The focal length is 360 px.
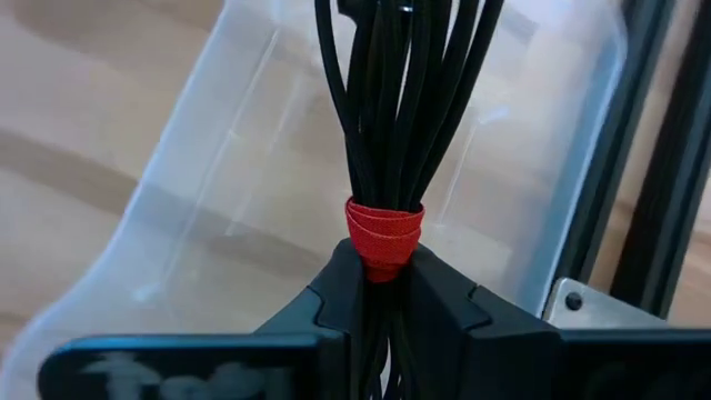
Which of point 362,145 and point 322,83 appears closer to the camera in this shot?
point 362,145

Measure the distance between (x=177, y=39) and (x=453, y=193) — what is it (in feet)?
0.536

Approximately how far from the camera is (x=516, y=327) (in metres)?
0.061

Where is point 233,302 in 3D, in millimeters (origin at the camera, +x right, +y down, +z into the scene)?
(-57, 50, 173)

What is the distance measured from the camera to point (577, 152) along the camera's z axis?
21.6 centimetres

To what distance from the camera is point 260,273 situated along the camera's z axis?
0.176 meters

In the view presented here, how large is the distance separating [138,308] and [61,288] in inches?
1.35

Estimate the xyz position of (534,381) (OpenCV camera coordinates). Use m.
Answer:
(0.023, 0.023, 0.045)

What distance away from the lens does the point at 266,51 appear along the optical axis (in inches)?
7.27

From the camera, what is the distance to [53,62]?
0.169m

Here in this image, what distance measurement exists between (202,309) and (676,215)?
0.897 ft

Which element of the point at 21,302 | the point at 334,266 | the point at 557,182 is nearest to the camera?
the point at 334,266

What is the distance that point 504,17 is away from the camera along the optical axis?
21.0 centimetres

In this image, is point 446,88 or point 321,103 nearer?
point 446,88

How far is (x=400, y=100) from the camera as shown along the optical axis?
0.089m

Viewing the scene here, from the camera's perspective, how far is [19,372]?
15.8 centimetres

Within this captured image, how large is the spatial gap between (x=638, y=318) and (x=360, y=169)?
0.654 feet
